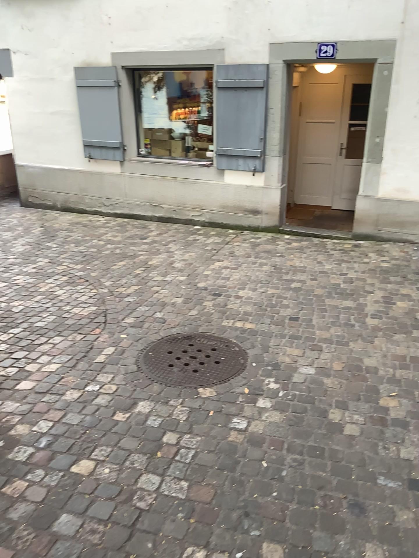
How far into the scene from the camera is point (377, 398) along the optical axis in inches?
102

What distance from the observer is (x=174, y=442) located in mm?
2287

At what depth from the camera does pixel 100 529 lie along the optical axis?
1810 mm

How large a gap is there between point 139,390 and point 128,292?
165 centimetres

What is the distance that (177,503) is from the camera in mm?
1921

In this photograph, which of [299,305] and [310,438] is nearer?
[310,438]

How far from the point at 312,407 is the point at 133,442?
975 millimetres

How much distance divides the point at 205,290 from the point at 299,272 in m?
1.00

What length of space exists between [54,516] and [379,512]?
130 cm

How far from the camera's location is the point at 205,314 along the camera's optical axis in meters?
3.78

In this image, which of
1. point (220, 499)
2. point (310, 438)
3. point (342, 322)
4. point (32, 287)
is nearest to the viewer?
point (220, 499)

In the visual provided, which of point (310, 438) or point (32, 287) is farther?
point (32, 287)

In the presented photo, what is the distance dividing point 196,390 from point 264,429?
0.52m

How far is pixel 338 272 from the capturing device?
15.0 feet

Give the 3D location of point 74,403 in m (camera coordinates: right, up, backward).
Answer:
(-0.76, -0.74, -2.63)

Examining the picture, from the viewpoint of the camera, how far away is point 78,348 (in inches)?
129

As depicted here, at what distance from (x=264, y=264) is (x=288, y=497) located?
10.4 feet

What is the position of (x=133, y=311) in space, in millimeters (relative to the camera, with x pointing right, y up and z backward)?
(-628, -323, -3863)

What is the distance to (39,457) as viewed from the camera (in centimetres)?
221

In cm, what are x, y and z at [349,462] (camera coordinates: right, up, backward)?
(64, -86, -212)

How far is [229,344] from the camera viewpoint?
328cm

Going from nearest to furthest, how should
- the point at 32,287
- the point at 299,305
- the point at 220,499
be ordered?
the point at 220,499, the point at 299,305, the point at 32,287

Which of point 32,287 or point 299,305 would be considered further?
point 32,287
